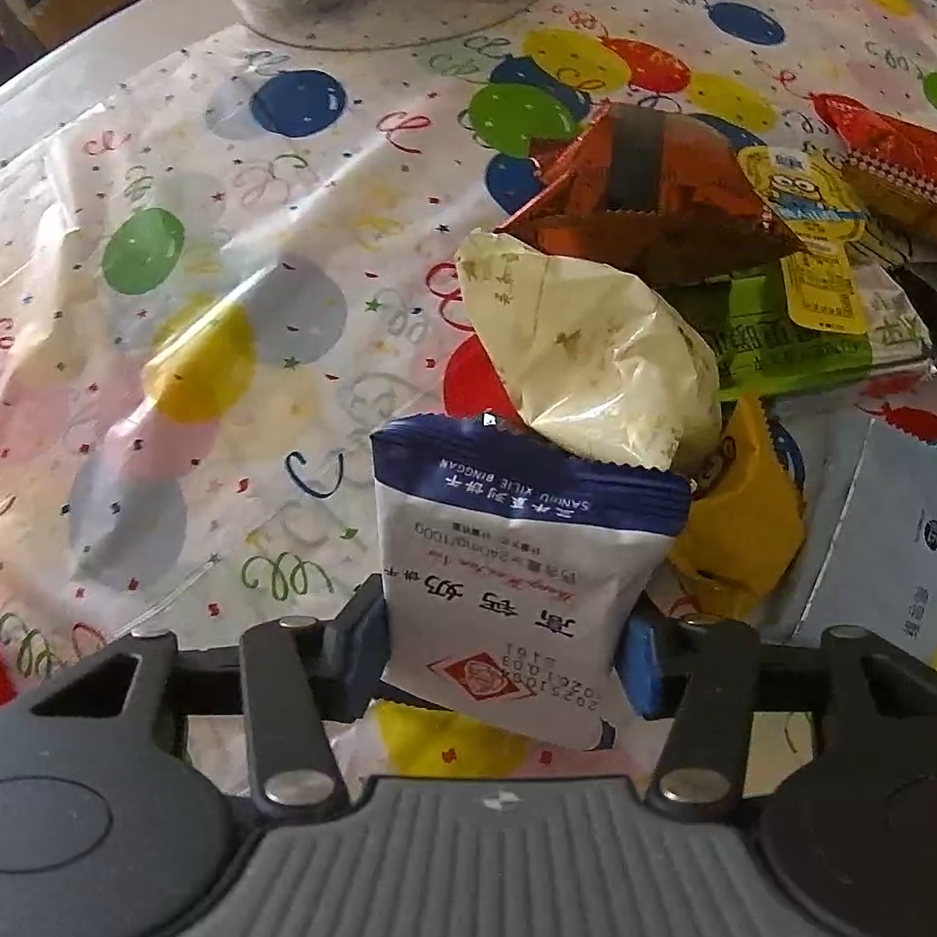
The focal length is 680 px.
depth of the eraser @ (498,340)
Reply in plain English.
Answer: I can't answer that: there isn't an eraser in the photo.
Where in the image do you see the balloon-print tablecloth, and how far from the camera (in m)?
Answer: (165,298), 0.221 m
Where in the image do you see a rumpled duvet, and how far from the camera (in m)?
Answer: This photo doesn't show any rumpled duvet.
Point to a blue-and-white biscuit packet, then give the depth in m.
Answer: (515,558), 0.123 m
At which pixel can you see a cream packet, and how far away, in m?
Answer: (596,361), 0.156 m
